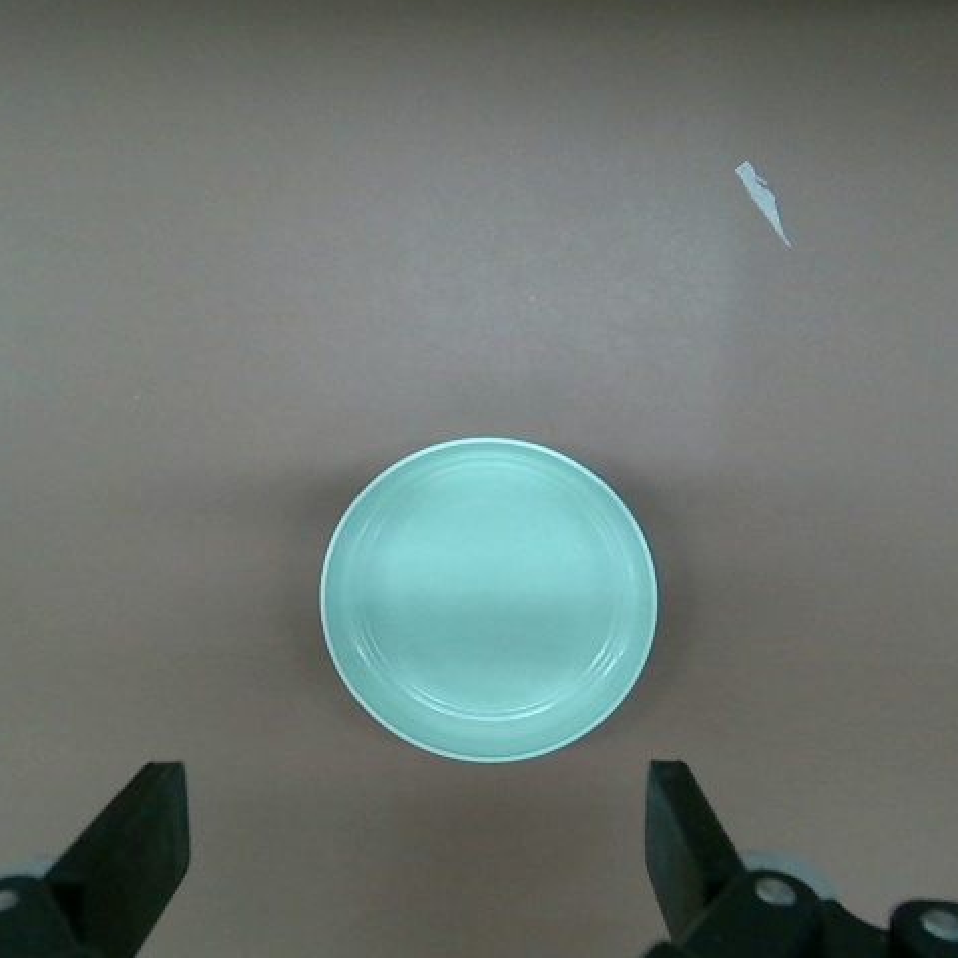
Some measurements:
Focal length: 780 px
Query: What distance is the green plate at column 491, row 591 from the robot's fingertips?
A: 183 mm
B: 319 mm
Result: B
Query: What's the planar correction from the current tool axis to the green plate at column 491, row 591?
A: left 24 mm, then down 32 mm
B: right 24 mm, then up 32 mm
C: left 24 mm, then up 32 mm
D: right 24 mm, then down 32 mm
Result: D
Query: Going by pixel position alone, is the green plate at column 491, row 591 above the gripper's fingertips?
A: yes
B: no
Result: A
